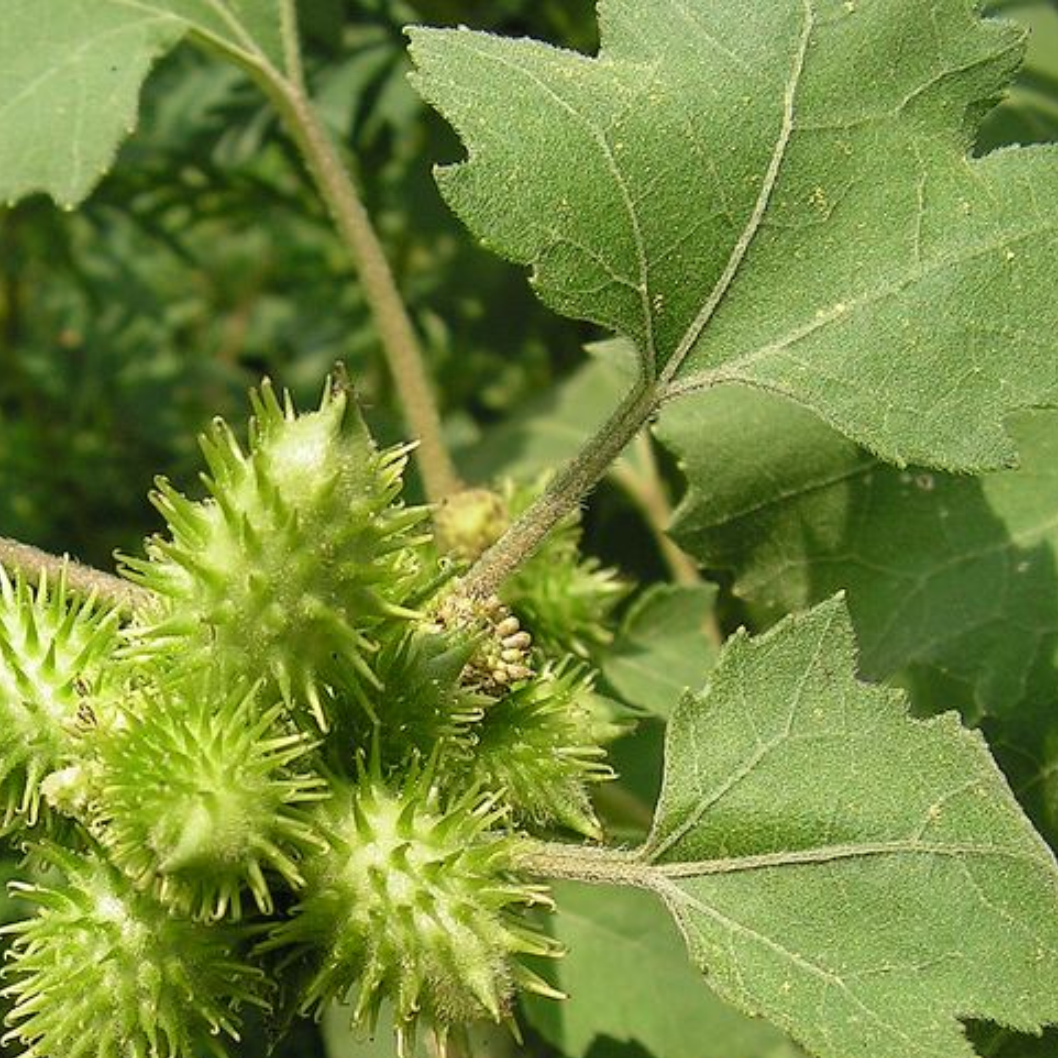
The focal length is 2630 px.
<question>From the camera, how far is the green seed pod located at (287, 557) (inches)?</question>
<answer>Approx. 7.1 inches</answer>
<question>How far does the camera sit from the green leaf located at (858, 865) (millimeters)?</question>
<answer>Approx. 182 millimeters</answer>
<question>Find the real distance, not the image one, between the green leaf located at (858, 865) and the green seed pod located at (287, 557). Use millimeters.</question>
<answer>Approx. 45 millimeters</answer>
